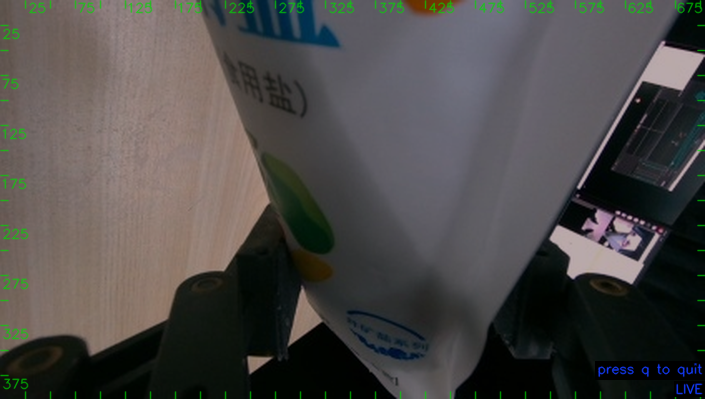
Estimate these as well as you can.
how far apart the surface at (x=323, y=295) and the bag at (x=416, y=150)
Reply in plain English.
From the surface at (x=323, y=295) to the bag at (x=416, y=150) it is 1.8 inches.
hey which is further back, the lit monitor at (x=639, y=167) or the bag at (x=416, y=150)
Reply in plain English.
For the lit monitor at (x=639, y=167) versus the bag at (x=416, y=150), the deeper object is the lit monitor.
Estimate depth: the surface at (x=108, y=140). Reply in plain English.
The depth of the surface at (x=108, y=140) is 6.5 inches.
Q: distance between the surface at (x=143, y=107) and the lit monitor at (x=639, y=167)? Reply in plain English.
Going straight from the surface at (x=143, y=107) to the lit monitor at (x=639, y=167) covers 64.4 inches.
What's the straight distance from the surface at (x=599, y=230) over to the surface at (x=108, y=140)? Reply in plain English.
The surface at (x=599, y=230) and the surface at (x=108, y=140) sit about 68.8 inches from each other.
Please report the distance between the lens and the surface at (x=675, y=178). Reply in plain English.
The camera's distance to the surface at (x=675, y=178) comes out to 50.4 inches.
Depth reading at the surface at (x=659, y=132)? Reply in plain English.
In this image, the depth of the surface at (x=659, y=132) is roughly 49.3 inches.
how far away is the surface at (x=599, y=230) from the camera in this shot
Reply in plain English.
Seen from the camera, the surface at (x=599, y=230) lies at a depth of 58.4 inches.
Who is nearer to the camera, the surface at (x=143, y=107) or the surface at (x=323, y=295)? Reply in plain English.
Weighing the surface at (x=143, y=107) against the surface at (x=323, y=295) for camera distance, the nearer is the surface at (x=323, y=295).
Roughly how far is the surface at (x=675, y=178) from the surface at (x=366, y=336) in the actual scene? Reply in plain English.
The 3D distance between the surface at (x=675, y=178) and the surface at (x=366, y=336) comes to 65.5 inches.
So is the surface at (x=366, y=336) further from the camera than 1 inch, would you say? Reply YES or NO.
YES
